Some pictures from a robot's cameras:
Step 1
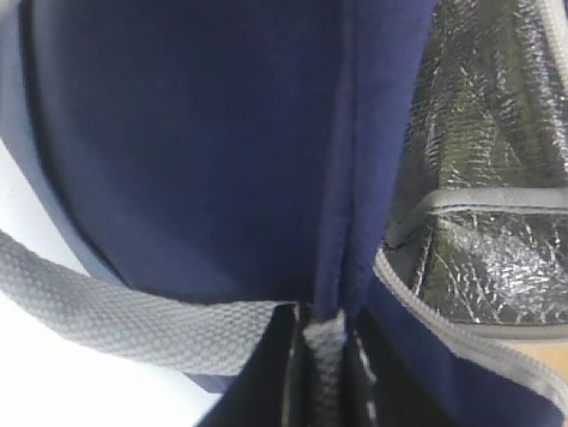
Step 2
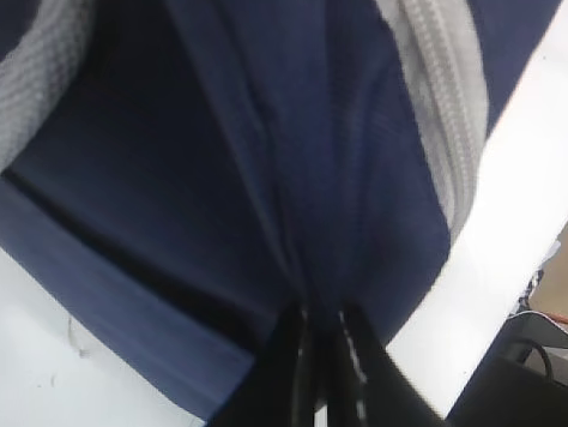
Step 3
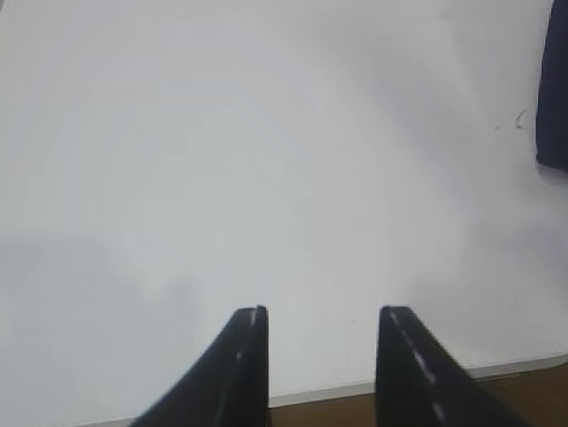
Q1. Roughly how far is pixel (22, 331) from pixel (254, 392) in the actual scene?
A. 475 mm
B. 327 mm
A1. B

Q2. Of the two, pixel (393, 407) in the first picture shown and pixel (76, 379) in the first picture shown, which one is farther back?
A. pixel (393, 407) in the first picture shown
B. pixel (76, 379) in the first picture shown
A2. B

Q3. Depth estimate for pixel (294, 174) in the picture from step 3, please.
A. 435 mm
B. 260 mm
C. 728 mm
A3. A

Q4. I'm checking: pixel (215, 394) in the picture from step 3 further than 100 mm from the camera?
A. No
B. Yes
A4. A

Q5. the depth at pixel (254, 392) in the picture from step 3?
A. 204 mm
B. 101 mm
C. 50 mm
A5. B

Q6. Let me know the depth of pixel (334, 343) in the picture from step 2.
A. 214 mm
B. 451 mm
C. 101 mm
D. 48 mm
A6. C

